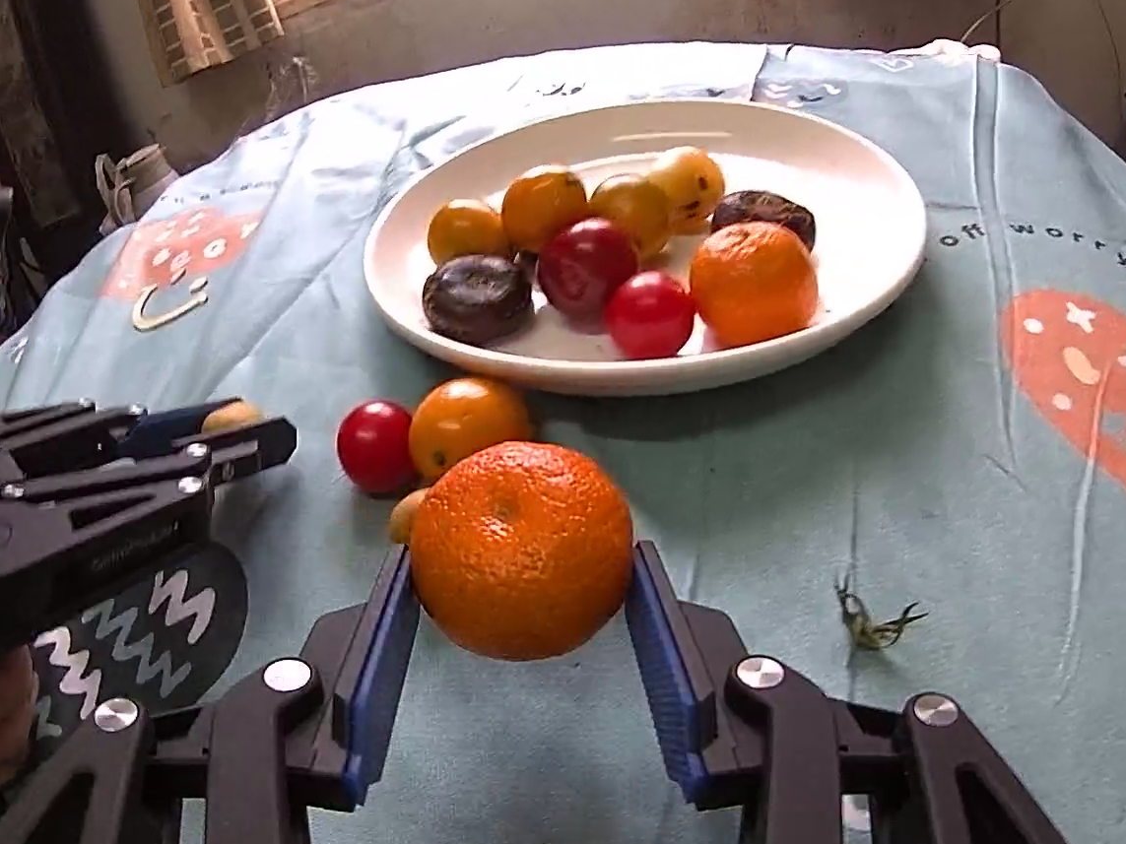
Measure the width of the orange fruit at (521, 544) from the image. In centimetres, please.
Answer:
4.1 centimetres
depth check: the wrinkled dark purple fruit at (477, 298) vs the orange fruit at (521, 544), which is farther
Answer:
The wrinkled dark purple fruit
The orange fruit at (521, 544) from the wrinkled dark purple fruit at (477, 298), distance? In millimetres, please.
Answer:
142 millimetres
